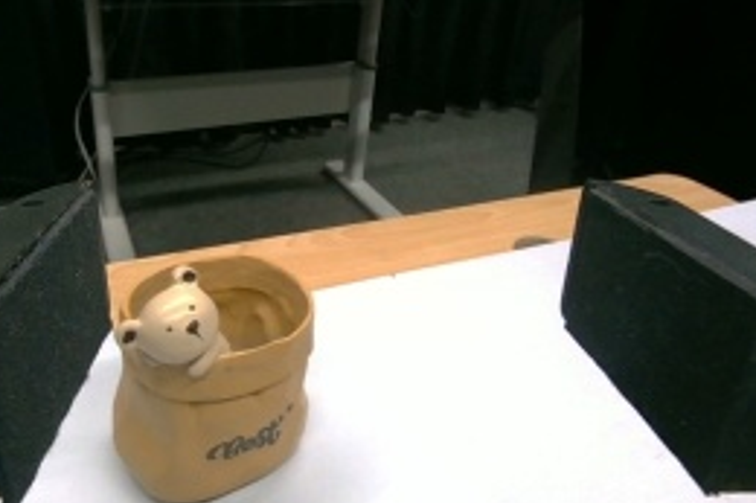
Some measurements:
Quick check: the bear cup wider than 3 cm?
yes

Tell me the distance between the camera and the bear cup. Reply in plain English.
Close to 22.7 cm.

